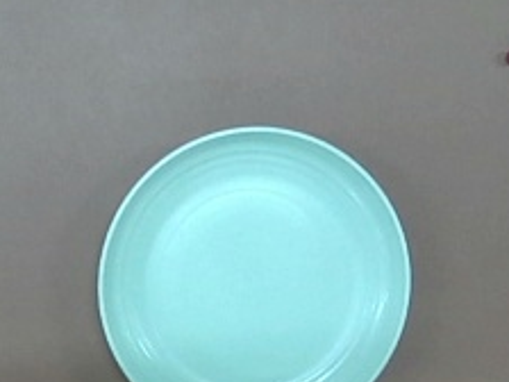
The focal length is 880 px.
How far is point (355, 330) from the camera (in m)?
0.577
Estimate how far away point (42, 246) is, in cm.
56.3
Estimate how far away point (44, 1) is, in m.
0.540
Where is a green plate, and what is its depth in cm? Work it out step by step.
Pixel: (255, 283)
Edges: (98, 284), (412, 284)
Apparent size = 412 − 98 = 314 px
Physical size ≈ 19.7 cm
Depth = focal length × physical size / apparent size = 880 × 19.7 / 314 = 55.2 cm
